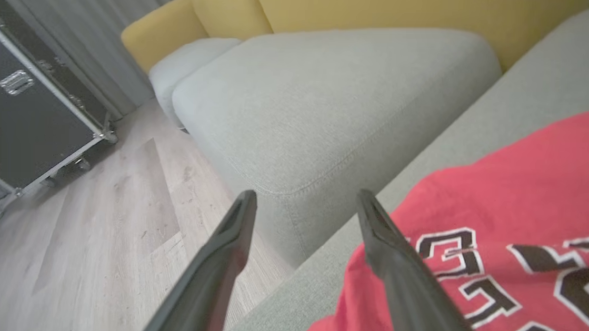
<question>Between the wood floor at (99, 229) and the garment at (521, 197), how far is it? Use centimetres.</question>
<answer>They're about 155.1cm apart.</answer>
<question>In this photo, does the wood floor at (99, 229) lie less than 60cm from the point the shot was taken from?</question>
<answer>No</answer>
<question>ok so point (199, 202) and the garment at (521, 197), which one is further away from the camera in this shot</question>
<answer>Point (199, 202) is more distant.</answer>
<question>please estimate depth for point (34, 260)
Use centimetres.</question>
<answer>Approximately 128.1cm.</answer>
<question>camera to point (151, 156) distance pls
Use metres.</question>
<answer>It's 1.651m away.</answer>
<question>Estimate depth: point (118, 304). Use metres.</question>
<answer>0.827m or so.</answer>
